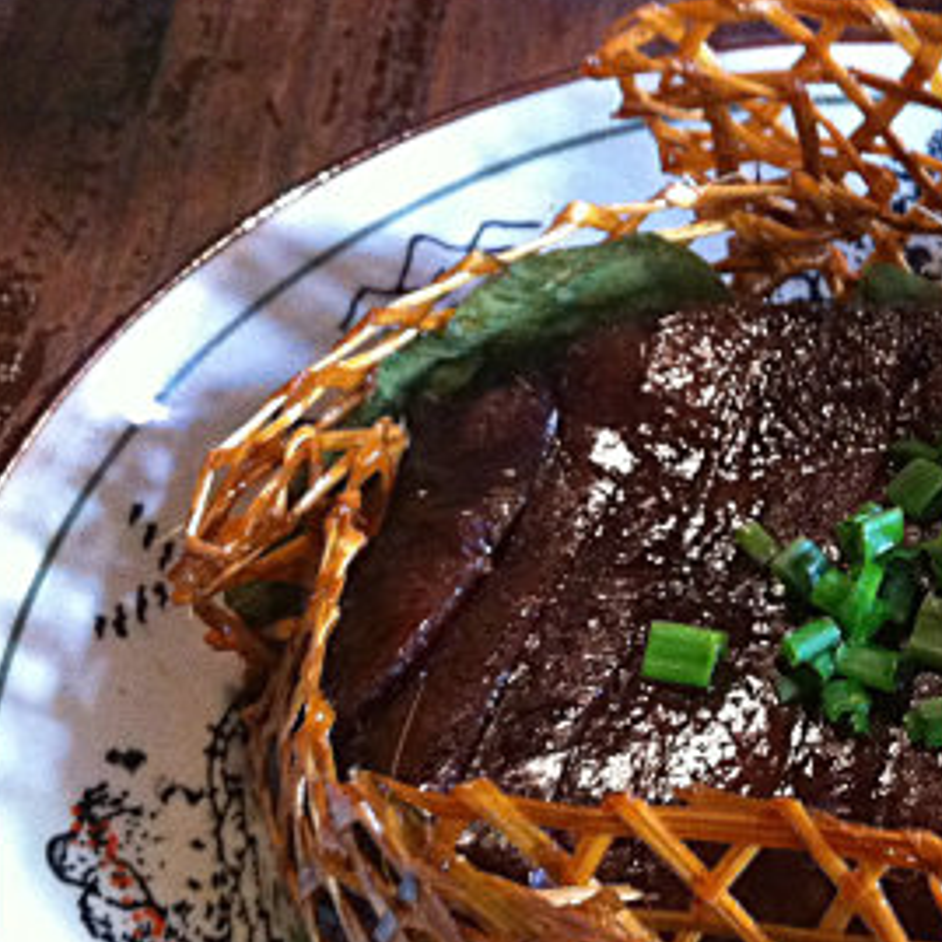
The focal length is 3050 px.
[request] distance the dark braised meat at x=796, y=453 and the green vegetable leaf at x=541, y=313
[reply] 50 millimeters
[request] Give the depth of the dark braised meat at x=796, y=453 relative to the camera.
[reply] 396 millimeters
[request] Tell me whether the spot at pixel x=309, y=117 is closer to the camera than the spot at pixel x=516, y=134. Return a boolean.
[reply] false
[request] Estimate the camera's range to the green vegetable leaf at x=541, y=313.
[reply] 422 millimeters
